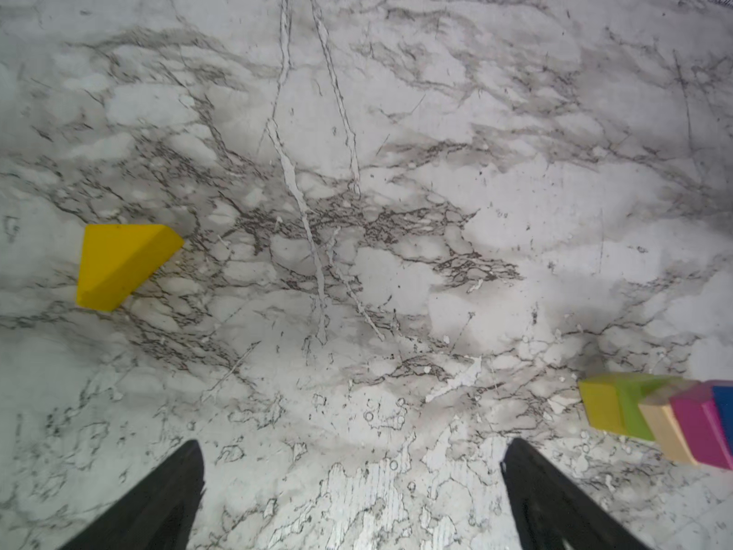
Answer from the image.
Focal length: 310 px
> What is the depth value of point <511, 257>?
238 mm
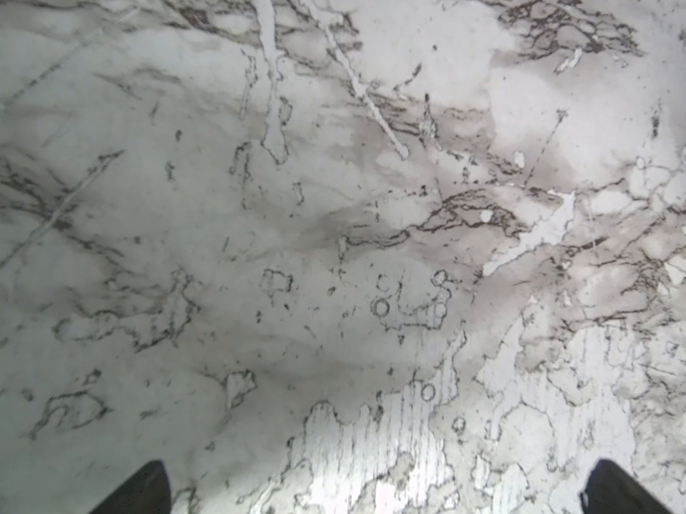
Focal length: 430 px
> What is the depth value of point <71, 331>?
112 mm
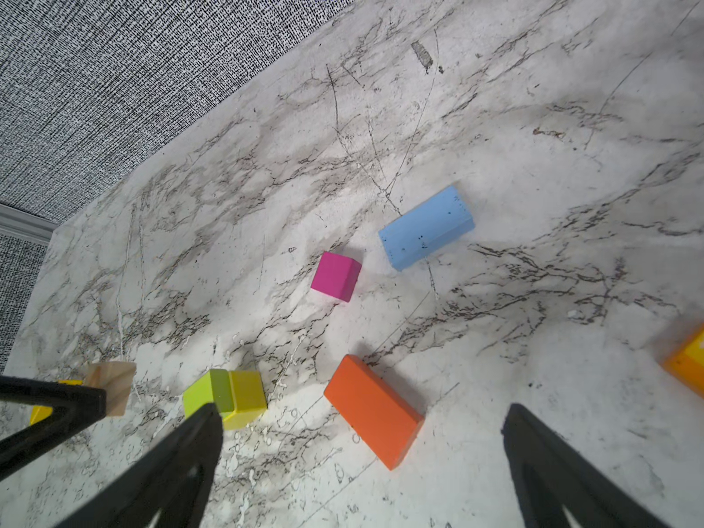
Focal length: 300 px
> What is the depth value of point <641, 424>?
129 mm
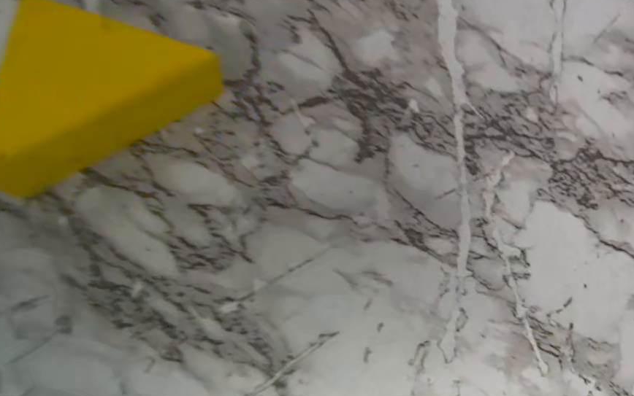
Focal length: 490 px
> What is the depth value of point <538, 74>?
183 mm
